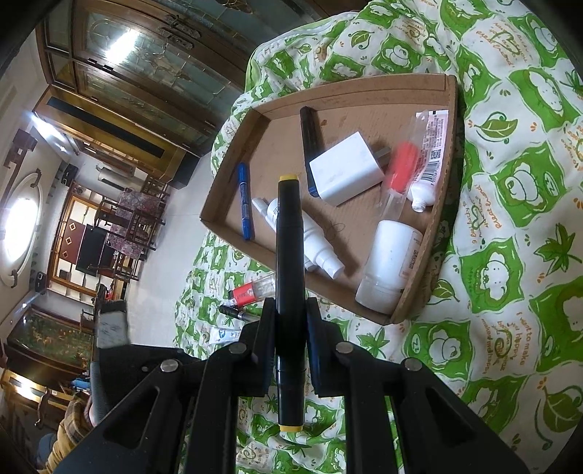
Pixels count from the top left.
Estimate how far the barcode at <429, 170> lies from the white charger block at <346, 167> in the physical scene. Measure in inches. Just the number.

2.6

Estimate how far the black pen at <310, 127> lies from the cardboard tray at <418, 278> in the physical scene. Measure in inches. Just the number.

8.2

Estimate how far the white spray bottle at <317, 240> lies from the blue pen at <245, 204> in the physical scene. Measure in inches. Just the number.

5.9

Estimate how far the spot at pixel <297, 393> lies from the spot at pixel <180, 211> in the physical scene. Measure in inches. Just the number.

105.1

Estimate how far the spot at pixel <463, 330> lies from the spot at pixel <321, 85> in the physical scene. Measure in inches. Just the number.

10.6

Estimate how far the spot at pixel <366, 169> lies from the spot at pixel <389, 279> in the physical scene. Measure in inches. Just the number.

3.4

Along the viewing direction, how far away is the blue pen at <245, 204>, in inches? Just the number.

11.7

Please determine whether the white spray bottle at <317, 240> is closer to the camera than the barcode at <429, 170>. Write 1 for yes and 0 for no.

0

